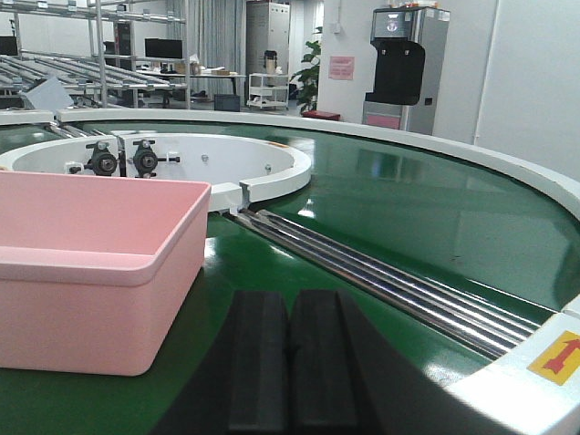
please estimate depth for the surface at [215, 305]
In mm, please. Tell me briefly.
Its depth is about 482 millimeters.
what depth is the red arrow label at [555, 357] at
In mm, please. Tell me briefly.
Around 375 millimeters.
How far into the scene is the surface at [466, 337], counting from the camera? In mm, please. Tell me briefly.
About 448 millimeters from the camera.
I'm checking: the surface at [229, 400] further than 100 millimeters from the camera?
no
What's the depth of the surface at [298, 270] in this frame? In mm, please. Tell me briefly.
Depth: 566 millimeters.
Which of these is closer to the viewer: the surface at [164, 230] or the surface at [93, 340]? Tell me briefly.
That would be the surface at [93, 340].
